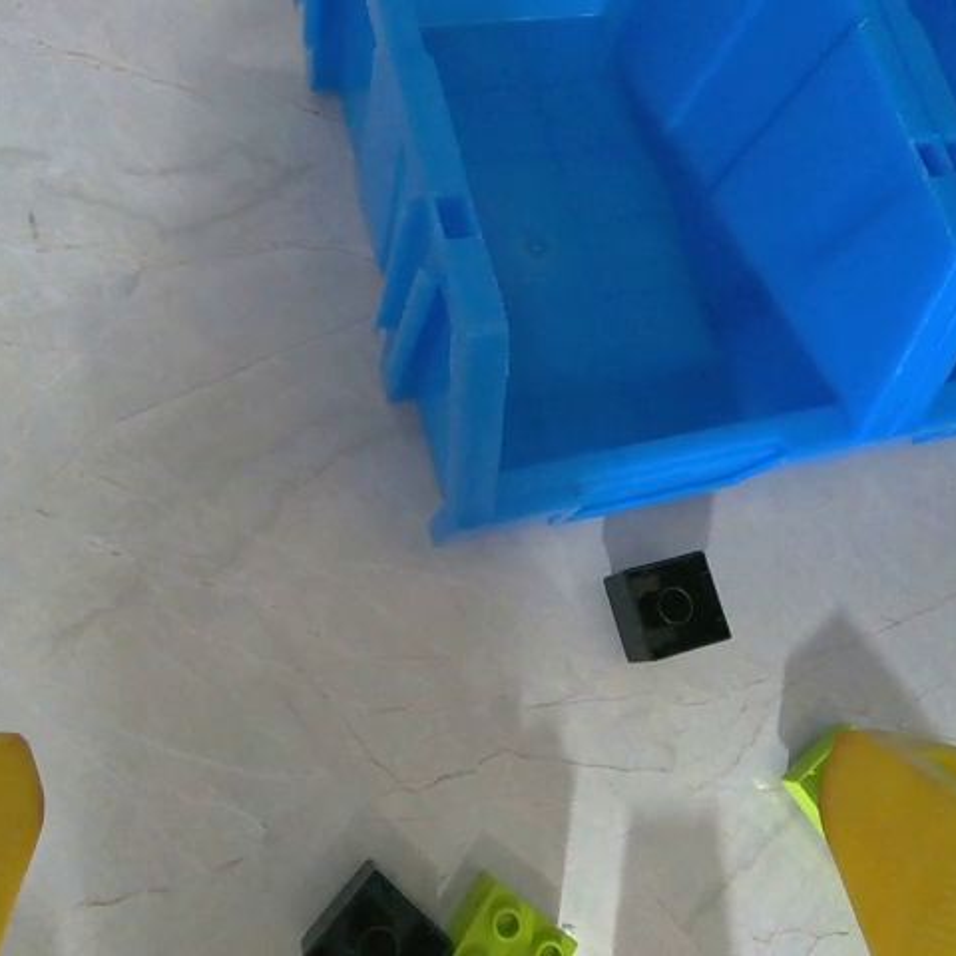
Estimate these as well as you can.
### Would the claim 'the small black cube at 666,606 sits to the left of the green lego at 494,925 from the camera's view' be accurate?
no

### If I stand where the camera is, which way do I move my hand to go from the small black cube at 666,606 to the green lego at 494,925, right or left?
left

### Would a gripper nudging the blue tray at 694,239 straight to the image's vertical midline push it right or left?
left

